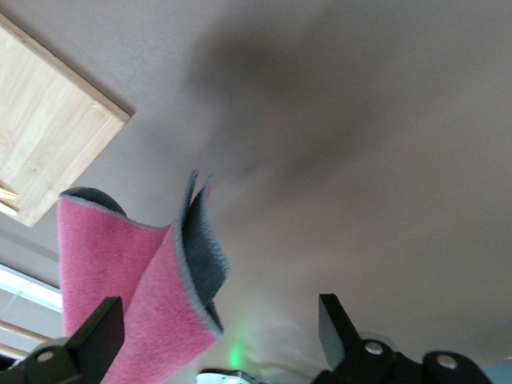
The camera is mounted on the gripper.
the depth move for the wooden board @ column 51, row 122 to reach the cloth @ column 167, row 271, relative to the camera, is closer
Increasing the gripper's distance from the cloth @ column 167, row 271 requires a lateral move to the right.
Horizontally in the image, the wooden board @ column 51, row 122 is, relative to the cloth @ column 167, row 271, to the left.
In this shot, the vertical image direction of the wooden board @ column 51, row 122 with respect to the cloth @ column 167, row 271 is up.
